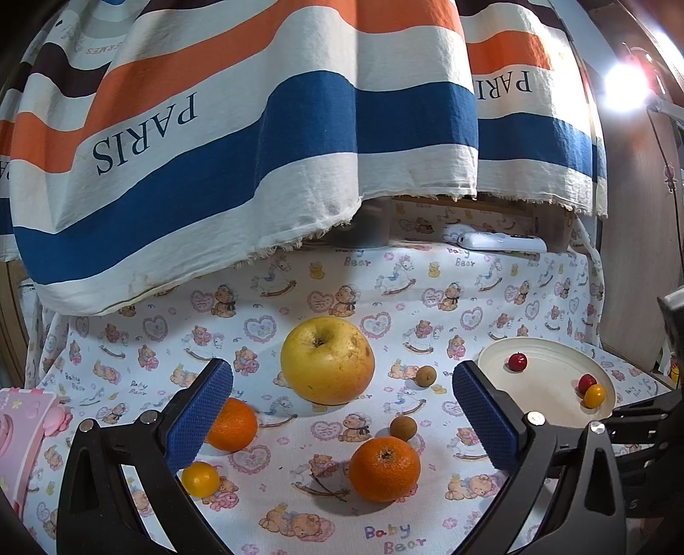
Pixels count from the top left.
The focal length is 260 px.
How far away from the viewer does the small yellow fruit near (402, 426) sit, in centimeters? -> 19.4 centimeters
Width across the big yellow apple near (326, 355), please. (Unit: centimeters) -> 8.2 centimeters
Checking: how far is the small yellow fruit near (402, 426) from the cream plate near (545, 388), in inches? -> 7.5 inches
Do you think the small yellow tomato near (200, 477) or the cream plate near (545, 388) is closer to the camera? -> the small yellow tomato
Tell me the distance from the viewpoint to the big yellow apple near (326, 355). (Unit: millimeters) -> 217 millimeters
